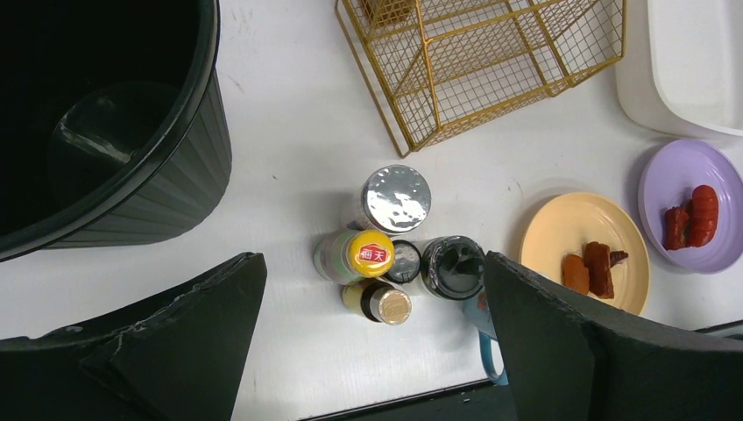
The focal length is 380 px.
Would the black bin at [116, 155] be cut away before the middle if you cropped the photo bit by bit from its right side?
no
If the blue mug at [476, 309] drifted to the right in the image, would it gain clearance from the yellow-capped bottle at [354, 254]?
yes
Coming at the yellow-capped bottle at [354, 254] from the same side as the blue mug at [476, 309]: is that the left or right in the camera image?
right
